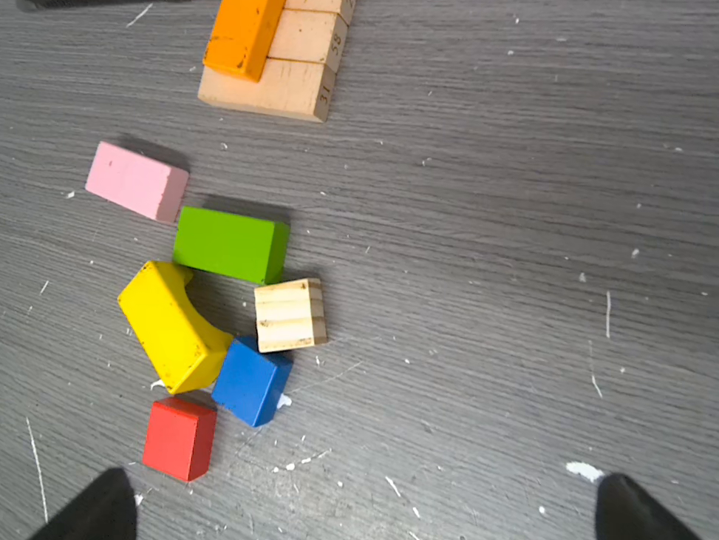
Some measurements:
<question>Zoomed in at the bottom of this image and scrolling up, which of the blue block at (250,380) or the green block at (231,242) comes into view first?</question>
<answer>the blue block</answer>
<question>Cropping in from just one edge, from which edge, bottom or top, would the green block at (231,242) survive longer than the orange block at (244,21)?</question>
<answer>top</answer>
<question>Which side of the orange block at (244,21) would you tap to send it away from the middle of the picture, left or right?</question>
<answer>right</answer>
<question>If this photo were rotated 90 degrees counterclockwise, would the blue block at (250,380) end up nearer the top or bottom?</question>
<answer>bottom</answer>
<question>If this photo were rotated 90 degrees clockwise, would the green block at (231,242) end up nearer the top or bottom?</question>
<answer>top</answer>
